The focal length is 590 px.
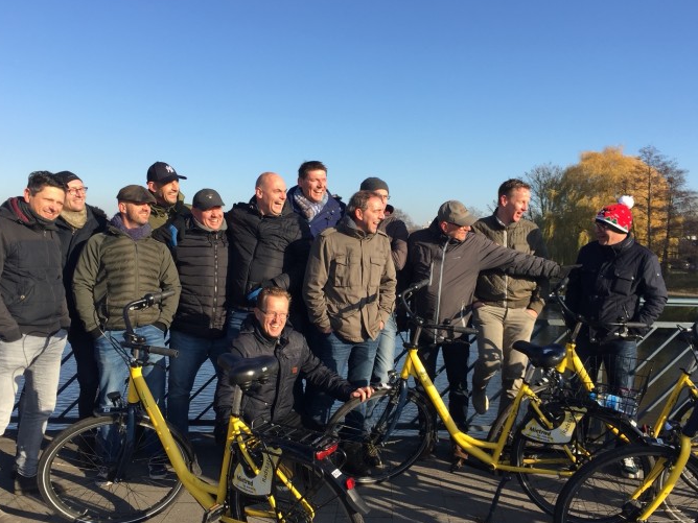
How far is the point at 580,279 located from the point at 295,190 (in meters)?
2.22

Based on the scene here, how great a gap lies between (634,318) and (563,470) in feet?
4.03

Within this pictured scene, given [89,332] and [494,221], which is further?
[494,221]

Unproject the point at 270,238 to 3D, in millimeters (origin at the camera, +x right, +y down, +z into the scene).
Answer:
(-529, -153, 4016)

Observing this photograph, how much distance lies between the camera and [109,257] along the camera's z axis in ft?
12.2

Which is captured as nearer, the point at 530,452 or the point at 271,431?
the point at 271,431

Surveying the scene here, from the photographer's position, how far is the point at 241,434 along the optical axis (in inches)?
108

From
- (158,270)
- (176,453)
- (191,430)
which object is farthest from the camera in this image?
(191,430)

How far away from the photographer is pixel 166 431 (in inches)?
128

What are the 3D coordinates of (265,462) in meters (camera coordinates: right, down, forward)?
(-0.38, 0.92, 2.69)

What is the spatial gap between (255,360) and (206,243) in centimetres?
146

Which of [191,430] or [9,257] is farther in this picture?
[191,430]

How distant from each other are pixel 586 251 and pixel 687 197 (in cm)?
3866

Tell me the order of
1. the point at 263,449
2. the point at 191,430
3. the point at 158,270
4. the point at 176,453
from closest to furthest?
the point at 263,449
the point at 176,453
the point at 158,270
the point at 191,430

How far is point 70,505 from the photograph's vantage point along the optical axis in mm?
3513

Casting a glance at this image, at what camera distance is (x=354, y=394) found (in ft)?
11.2

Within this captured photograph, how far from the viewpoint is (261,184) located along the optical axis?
401cm

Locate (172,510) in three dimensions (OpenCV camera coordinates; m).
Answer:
(-1.03, 1.47, 3.49)

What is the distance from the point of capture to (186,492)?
3.74 meters

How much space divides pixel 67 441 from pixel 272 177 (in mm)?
1995

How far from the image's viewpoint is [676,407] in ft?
11.6

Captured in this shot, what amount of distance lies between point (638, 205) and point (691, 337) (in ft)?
124

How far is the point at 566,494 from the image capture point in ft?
9.34
